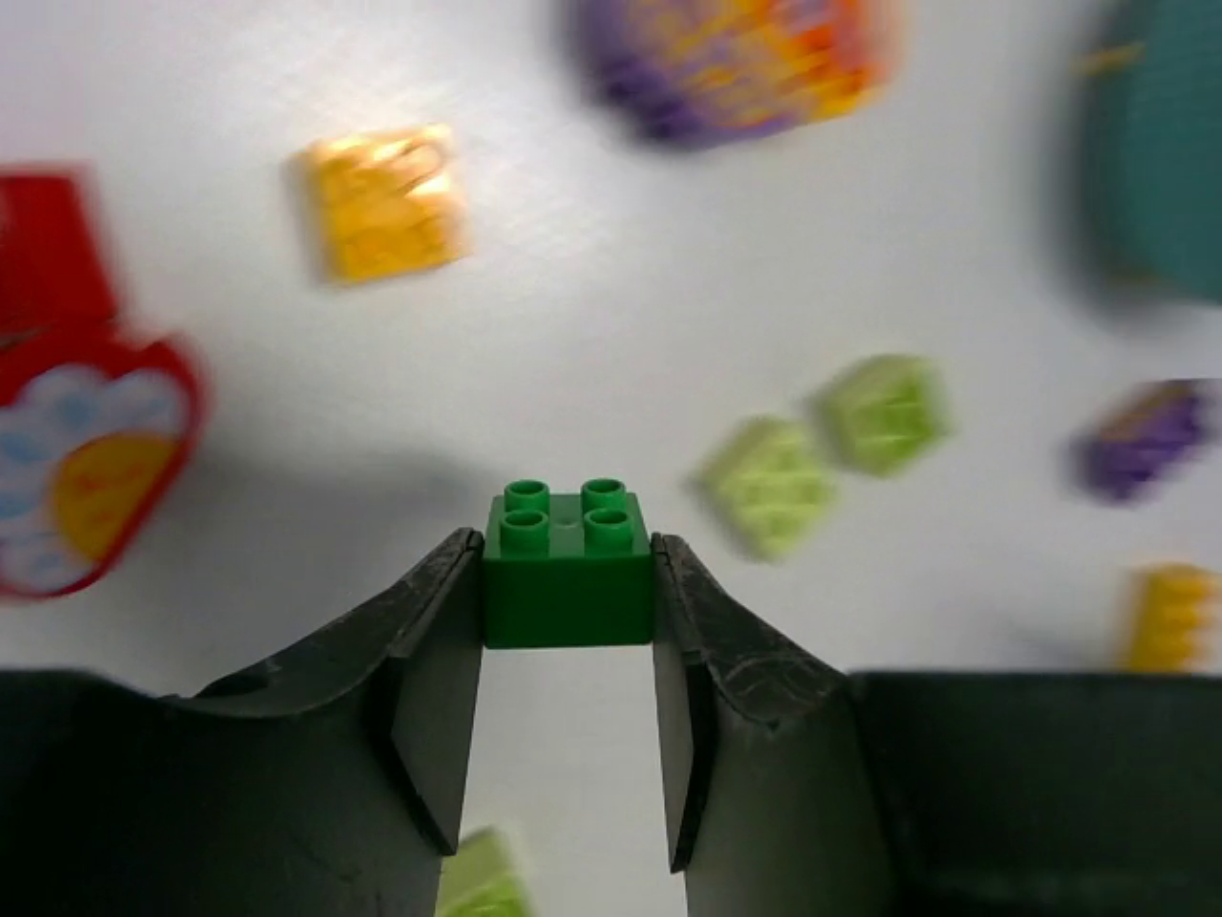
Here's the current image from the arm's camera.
how wide the small green brick at (x=770, y=486) is?
0.035 m
What is the depth value of the dark green lego at (x=566, y=554)?
0.139 m
will need to grip the dark green lego at (x=566, y=554), how wide is it
0.030 m
